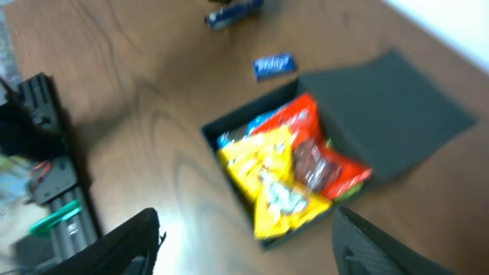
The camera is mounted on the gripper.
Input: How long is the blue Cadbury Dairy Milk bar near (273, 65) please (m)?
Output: 0.08 metres
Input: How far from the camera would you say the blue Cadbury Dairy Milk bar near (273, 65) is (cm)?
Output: 48 centimetres
